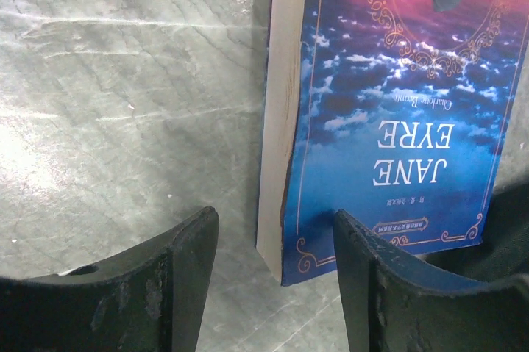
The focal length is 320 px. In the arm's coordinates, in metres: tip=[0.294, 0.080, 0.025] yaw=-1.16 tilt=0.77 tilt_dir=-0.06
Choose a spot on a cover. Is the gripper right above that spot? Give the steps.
Cover: at (410, 67)
Where the gripper would land: (274, 214)
Offset right in the picture ≈ 0.064 m
Offset up in the picture ≈ 0.068 m
Picture right, in the arm's axes = (cos(yaw), sin(yaw)) = (cos(-1.16), sin(-1.16)) = (0.399, -0.917)
Picture up, in the arm's axes = (-sin(yaw), cos(yaw)) = (0.917, 0.399)
Move = offset right · picture right + offset up · picture up = 0.064 · (0.399, -0.917) + 0.068 · (0.917, 0.399) = (0.088, -0.032) m
Goal = tip + move = (0.294, 0.080) + (0.088, -0.032) = (0.382, 0.048) m
Length of the move = √(0.088² + (-0.032)²) = 0.094 m
Lined up (within 0.02 m)? 0.094 ≥ 0.02, so no
